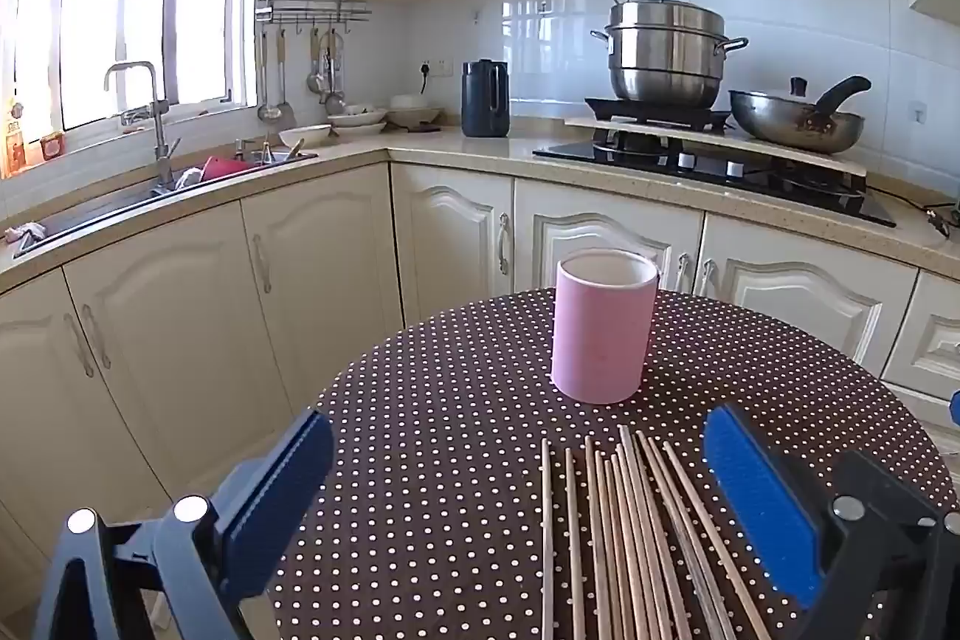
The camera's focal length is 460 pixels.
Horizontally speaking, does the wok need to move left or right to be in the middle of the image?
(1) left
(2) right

1

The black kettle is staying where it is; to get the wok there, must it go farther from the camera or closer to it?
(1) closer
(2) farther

2

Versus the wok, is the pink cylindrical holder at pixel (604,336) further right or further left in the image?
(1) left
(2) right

1

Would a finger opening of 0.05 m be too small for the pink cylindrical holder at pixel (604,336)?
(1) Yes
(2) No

1

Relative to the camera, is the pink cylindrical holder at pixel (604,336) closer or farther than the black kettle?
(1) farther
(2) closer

2

